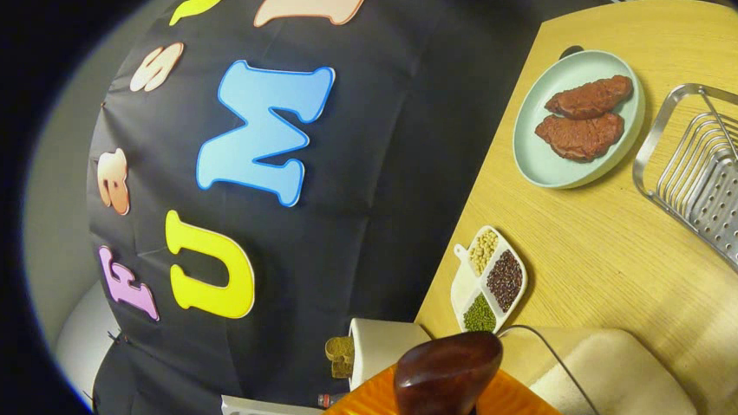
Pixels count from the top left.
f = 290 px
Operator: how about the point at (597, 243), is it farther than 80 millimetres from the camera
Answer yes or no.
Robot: Yes.
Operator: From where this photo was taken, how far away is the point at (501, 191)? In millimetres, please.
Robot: 398 millimetres.
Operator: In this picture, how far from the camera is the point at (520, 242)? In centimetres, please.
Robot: 31.4 centimetres.
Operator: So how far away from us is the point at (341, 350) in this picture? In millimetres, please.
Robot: 422 millimetres.
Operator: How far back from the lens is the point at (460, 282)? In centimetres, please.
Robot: 42.8 centimetres.
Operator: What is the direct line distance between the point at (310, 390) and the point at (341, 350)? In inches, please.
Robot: 21.2 inches.
